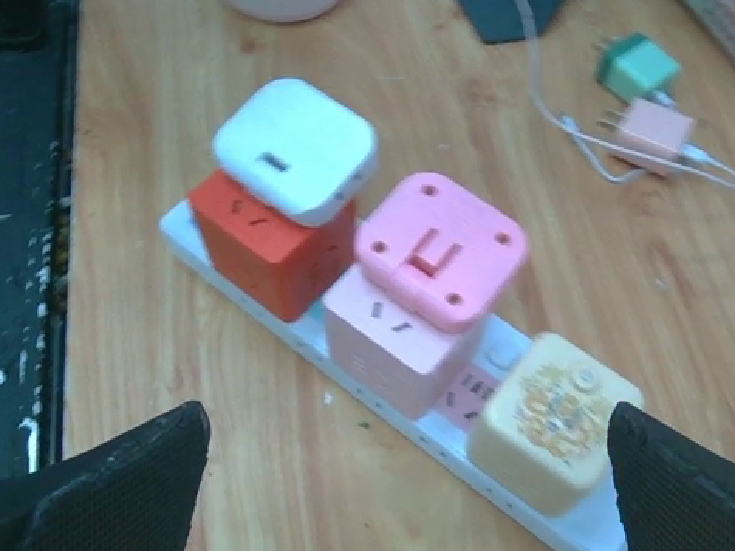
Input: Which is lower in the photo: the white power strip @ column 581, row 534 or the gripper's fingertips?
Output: In the photo, the white power strip @ column 581, row 534 appears lower than the gripper's fingertips.
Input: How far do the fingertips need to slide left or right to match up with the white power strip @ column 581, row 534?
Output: Just about 7.7 cm to the right.
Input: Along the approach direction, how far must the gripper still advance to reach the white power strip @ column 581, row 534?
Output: 5.0 cm or so.
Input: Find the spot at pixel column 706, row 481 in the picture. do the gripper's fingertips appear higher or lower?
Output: The gripper's fingertips are higher in the picture.
